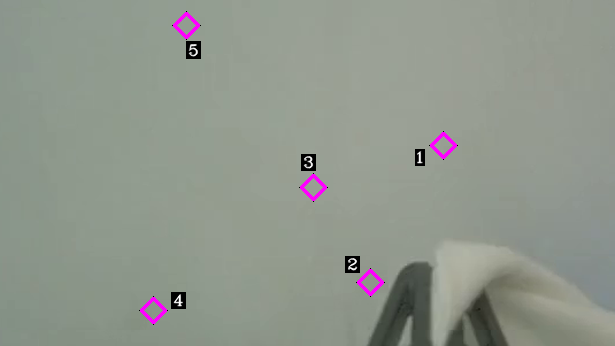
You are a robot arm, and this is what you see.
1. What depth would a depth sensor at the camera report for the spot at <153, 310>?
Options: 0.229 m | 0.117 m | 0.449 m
0.449 m
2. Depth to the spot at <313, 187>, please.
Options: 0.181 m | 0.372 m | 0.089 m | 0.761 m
0.372 m
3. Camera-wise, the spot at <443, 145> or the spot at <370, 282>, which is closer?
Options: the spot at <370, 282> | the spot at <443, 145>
the spot at <443, 145>
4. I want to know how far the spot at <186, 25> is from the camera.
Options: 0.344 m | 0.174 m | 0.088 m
0.344 m
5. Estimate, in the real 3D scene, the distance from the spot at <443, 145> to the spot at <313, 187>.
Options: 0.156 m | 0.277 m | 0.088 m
0.088 m
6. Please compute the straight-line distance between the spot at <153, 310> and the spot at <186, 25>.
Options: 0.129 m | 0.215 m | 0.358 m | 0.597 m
0.215 m
